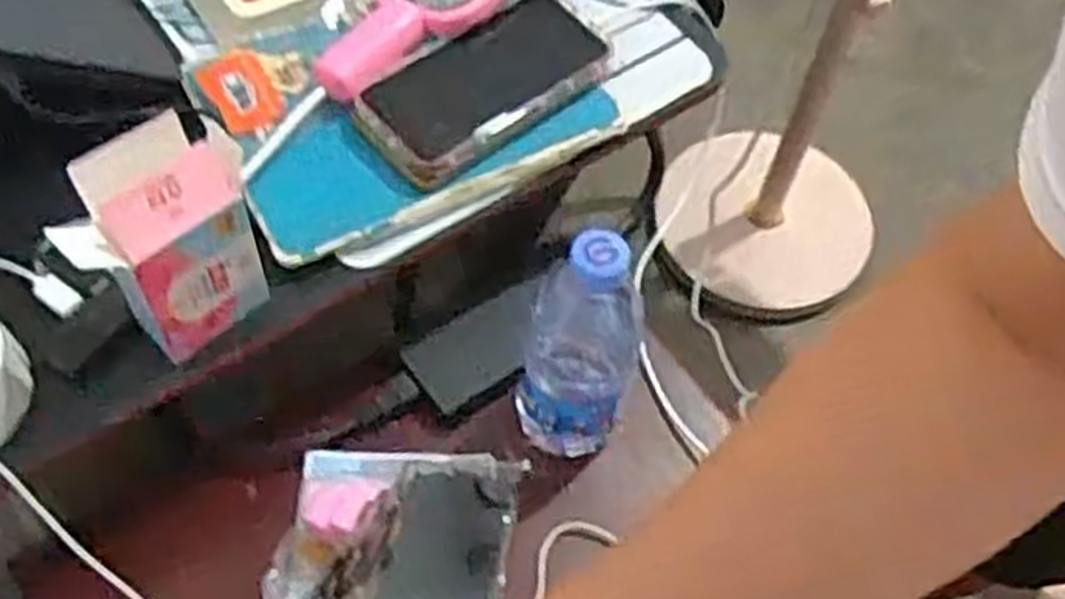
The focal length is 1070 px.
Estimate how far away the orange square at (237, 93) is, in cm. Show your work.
Edges: (221, 53), (261, 133)
Actual size ≈ 5.6 cm
Size in pixels = √((261 − 221)² + (133 − 53)²) = 89 px
Distance from the camera = focal length × actual size / size in pixels = 1070 × 5.6 / 89 = 67.3 cm
